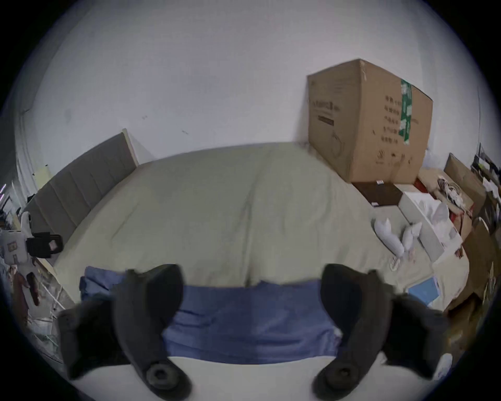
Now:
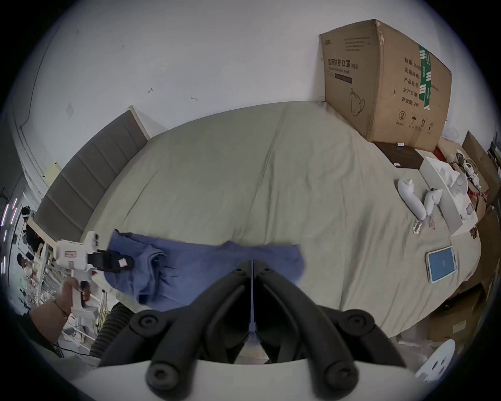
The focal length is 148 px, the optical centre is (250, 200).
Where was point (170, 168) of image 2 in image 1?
[154, 201]
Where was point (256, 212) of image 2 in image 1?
[232, 256]
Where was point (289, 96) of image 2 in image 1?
[274, 137]
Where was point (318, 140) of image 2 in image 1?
[298, 184]
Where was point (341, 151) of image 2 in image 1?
[318, 195]
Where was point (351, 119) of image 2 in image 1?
[331, 161]
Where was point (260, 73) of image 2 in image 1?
[249, 114]
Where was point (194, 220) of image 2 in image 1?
[172, 258]
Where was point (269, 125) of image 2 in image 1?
[252, 167]
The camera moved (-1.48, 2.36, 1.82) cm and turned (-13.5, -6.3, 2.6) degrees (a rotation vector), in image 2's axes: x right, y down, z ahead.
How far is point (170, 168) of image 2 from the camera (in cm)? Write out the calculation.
Match in image 1: (154, 201)
Lens distortion: too large to triangulate
Estimated depth ≈ 55.2 cm
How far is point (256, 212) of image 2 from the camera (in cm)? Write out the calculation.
Match in image 1: (232, 256)
Lens distortion: small
Without the rotation = (232, 256) rotated by (13.5, 6.3, -2.6) degrees = (251, 219)
Parallax in y = 219 - 212 = 7 px, too small to triangulate
Estimated depth ≈ 32.9 cm
